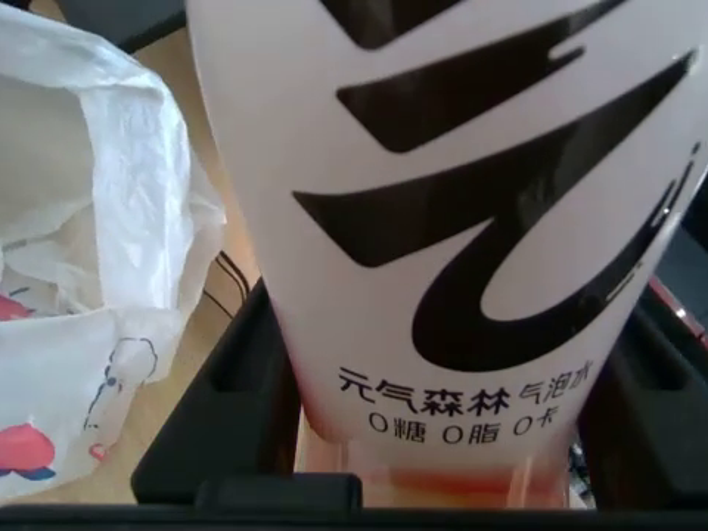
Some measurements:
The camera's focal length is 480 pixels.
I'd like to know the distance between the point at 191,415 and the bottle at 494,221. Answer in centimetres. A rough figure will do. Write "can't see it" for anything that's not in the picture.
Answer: 6 cm
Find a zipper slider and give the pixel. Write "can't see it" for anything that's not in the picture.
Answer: can't see it
